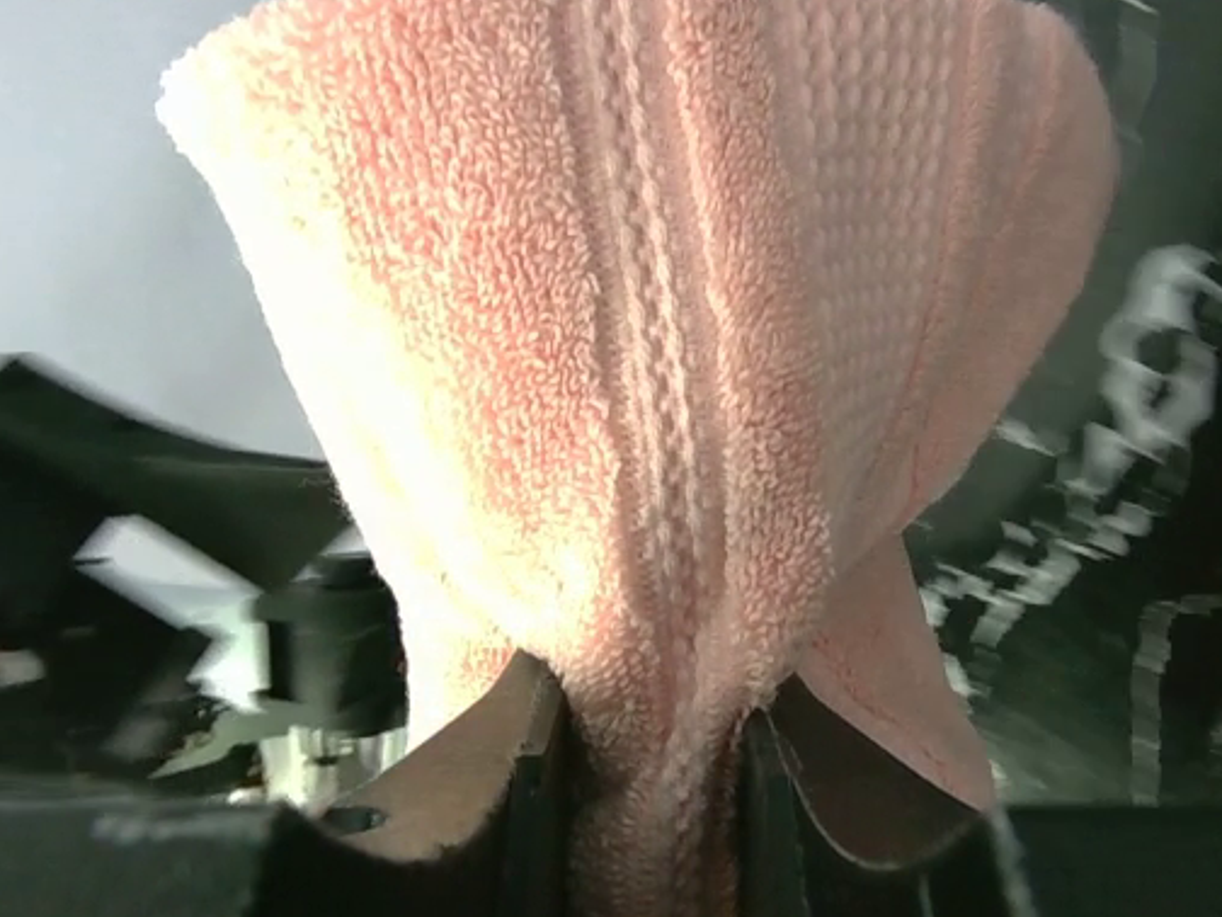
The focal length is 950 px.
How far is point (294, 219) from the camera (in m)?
0.10
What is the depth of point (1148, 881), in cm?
3.3
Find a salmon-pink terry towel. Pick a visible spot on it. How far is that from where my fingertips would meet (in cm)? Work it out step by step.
Where the fingertips would meet: pixel (655, 641), depth ≈ 14.9 cm
Salmon-pink terry towel: pixel (665, 246), depth ≈ 9.9 cm
Ahead = object depth − fingertip depth = 9.9 − 14.9 = -5.0 cm
Right of the fingertips ≈ 0.2 cm
Down from the fingertips ≈ -4.8 cm
Distance = √(ahead² + right² + down²) = √((-5.0)² + 0.2² + (-4.8)²) = 6.9 cm
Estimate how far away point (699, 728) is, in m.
0.11
